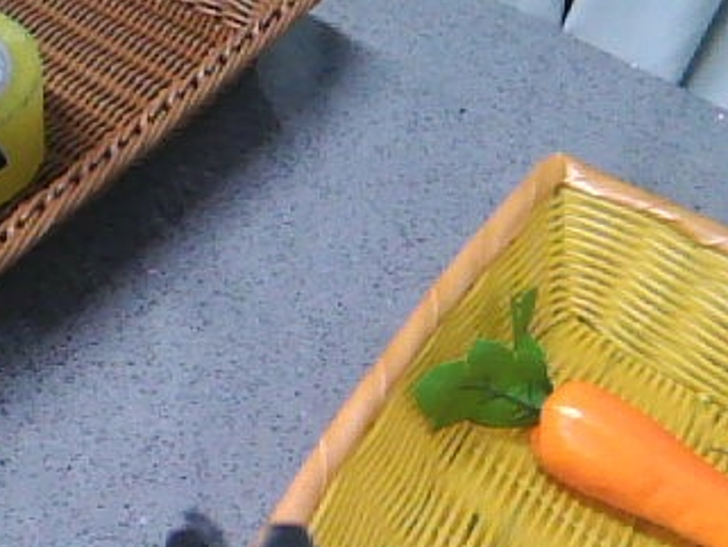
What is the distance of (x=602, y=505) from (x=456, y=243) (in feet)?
0.51

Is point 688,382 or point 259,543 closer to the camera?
point 259,543

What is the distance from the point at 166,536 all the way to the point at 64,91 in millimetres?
258

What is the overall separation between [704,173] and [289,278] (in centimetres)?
24.9

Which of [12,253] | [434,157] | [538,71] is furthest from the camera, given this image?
[538,71]

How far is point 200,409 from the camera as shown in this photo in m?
0.47

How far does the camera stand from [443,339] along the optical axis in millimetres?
450

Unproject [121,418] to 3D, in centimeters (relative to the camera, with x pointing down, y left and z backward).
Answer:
(6.2, 10.3, -46.4)

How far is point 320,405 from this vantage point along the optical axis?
1.600ft

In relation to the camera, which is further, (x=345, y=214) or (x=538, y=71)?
(x=538, y=71)

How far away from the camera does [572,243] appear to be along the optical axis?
523mm

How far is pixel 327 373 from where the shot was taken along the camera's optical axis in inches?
19.68

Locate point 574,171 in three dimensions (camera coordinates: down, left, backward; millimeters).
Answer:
(-46, -94, -518)

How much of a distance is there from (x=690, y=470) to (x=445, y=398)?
9.6 cm

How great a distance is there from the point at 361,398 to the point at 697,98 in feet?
1.19

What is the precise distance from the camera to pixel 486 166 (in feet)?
2.00

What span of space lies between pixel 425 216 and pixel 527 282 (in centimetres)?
9.1

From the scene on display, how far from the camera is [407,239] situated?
1.853 feet

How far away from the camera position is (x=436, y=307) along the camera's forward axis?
0.45 m

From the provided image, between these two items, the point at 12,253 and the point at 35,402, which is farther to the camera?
the point at 35,402

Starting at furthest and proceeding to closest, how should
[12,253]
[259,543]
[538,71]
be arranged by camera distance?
1. [538,71]
2. [12,253]
3. [259,543]

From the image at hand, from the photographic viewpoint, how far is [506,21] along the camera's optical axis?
0.70m

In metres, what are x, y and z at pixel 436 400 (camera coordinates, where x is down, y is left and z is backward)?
(0.050, -0.028, -0.442)
